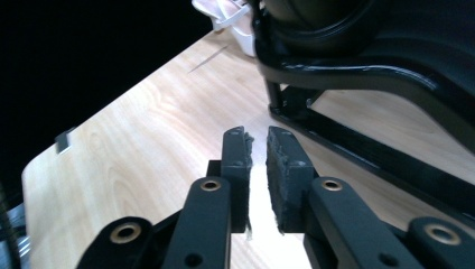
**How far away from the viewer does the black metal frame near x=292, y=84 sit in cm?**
about 19.3 cm

